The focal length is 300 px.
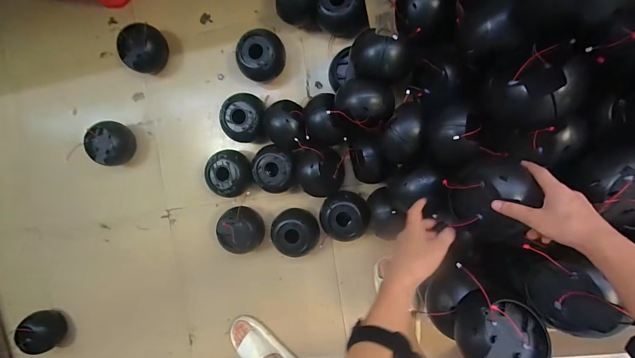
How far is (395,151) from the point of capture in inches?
23.94

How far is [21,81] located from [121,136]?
60.1 centimetres

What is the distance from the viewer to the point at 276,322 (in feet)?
2.957

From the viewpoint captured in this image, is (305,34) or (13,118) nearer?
(305,34)

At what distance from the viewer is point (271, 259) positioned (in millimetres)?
881

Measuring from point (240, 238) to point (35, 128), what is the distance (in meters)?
0.880

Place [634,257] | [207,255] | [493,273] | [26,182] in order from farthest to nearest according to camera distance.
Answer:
[26,182] → [207,255] → [493,273] → [634,257]

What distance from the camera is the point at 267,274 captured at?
0.893m

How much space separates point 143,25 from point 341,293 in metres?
0.887

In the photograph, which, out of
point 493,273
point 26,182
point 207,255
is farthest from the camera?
point 26,182

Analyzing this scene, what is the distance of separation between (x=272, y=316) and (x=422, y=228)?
2.107 ft

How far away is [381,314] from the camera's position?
337 millimetres

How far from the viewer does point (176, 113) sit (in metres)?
0.898

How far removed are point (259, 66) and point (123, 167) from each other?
1.738 ft

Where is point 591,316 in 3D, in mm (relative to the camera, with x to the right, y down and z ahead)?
(387, 194, 422)

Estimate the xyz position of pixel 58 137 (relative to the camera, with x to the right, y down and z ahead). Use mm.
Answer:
(-946, -153, 1092)

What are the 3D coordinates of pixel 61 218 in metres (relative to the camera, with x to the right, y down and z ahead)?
(-0.962, 0.150, 1.124)

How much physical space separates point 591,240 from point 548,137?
229 mm

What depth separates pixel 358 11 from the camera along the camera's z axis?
707 mm

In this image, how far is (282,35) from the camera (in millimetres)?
815

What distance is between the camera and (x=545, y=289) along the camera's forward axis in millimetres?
471

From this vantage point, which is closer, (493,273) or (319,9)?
(493,273)

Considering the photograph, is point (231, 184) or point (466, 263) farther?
point (231, 184)
